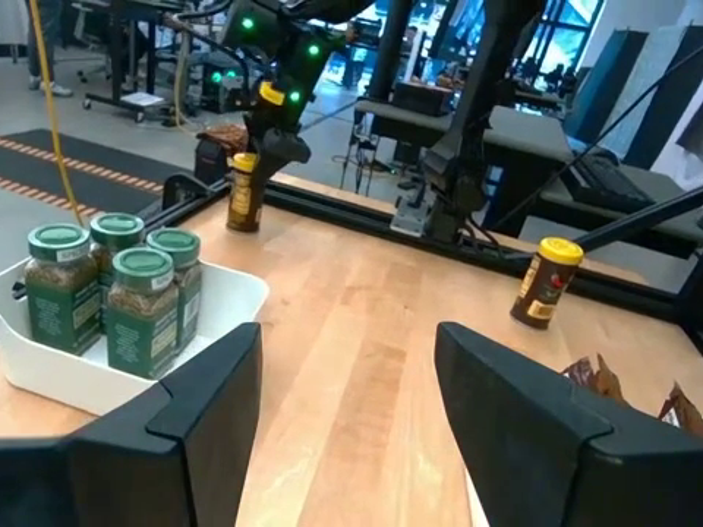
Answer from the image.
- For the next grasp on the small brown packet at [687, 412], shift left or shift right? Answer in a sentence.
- The small brown packet at [687, 412] lies to the gripper's right.
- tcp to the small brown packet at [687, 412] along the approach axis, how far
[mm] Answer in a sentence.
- For the fingertips to be even with the small brown packet at [687, 412], the arm must advance 154 millimeters.
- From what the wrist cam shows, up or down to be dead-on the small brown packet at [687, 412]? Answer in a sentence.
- In my own camera frame, to point at the small brown packet at [687, 412] I have to go down.
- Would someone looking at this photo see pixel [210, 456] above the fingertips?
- No.
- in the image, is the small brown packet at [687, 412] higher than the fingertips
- No.
